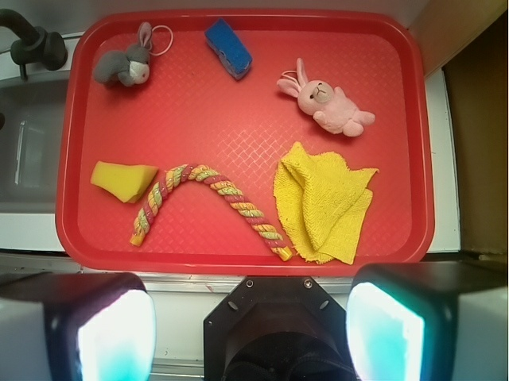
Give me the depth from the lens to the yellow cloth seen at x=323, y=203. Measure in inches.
Roughly 11.1 inches.

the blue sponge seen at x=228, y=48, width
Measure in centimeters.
Roughly 3.2 centimeters.

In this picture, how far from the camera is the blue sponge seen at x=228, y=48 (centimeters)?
Roughly 29.4 centimeters.

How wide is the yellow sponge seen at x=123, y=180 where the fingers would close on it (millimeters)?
Roughly 40 millimeters.

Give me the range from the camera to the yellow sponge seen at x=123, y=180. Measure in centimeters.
Roughly 27.9 centimeters.

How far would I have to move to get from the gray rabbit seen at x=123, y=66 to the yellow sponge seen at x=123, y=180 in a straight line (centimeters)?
Roughly 12.3 centimeters.

